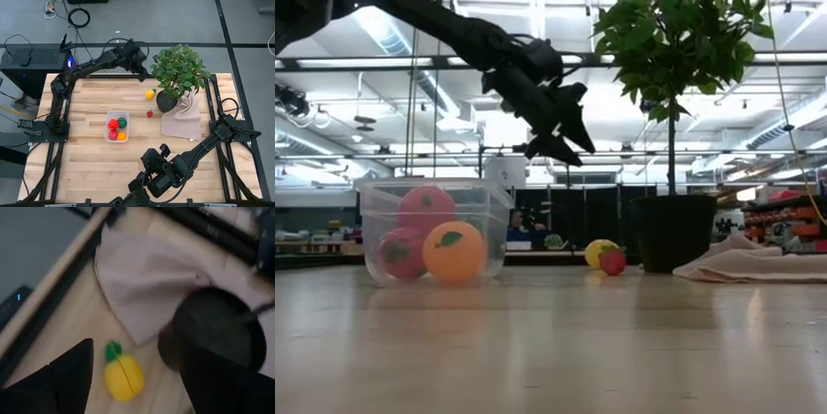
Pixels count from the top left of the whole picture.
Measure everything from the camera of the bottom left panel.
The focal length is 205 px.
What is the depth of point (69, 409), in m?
0.071
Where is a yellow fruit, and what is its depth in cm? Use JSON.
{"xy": [123, 375], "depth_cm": 24.5}
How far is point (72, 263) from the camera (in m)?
0.321
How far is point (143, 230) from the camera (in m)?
0.406
